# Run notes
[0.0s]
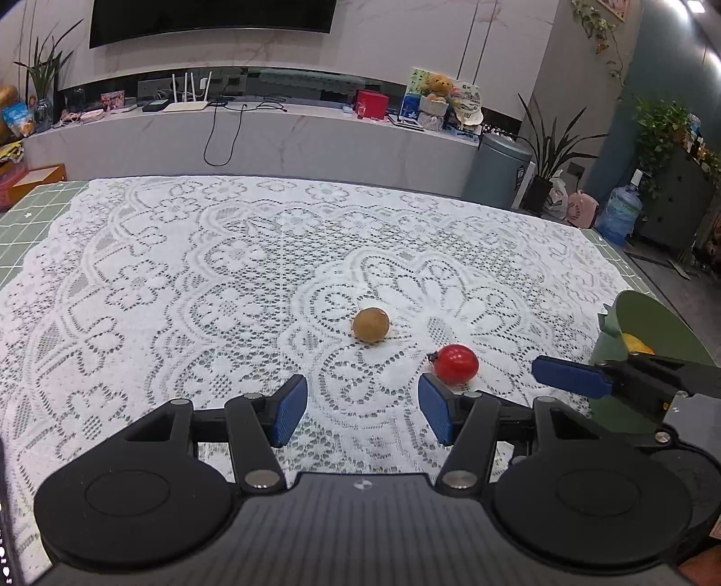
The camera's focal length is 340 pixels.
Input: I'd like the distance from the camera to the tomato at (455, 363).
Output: 0.227 m
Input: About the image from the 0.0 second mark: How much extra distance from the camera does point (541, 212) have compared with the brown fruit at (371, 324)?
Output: 1.564 m
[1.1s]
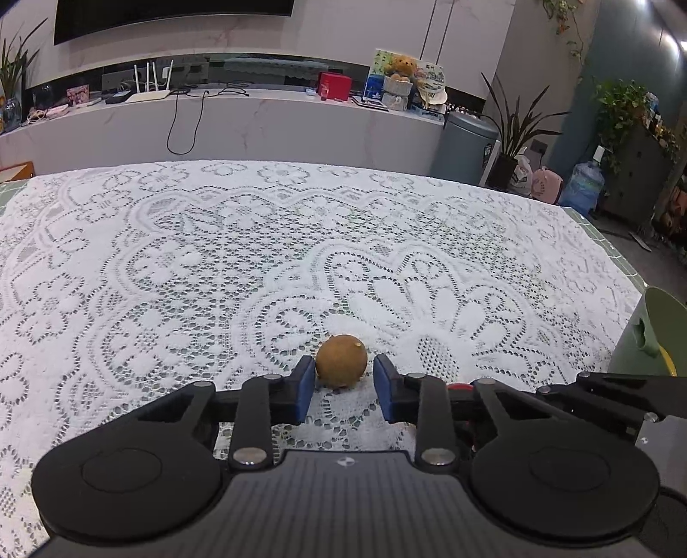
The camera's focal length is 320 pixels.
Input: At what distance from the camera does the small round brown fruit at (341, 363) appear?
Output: 0.157 m
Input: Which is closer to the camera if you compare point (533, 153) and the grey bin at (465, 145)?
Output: the grey bin at (465, 145)
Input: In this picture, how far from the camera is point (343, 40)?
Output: 1.224 m
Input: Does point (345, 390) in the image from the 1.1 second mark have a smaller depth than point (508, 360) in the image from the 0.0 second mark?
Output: yes
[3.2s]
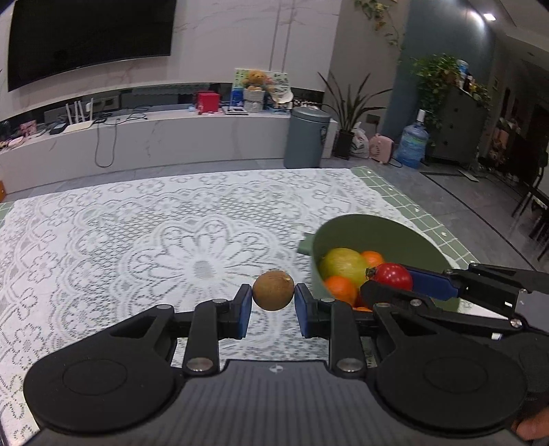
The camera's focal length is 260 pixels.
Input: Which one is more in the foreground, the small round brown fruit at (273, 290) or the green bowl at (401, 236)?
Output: the small round brown fruit
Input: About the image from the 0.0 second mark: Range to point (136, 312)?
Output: 0.229 m
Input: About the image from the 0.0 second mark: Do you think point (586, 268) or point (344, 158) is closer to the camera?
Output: point (586, 268)
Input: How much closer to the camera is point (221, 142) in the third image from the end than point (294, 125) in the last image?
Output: 0.240 m
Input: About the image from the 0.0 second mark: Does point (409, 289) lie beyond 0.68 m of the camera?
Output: no
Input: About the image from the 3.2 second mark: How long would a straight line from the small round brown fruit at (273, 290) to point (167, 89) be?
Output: 1.779 m
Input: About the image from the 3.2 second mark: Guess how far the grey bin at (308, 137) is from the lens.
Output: 1.499 m
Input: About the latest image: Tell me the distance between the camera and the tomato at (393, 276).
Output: 0.161 m
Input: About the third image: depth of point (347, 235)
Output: 0.344 m
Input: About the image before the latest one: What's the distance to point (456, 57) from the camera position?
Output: 1.357 m
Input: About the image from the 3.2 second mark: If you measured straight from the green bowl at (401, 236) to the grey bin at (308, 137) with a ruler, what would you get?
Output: 1.292 m
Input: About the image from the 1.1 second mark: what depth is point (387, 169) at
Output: 1.497 m
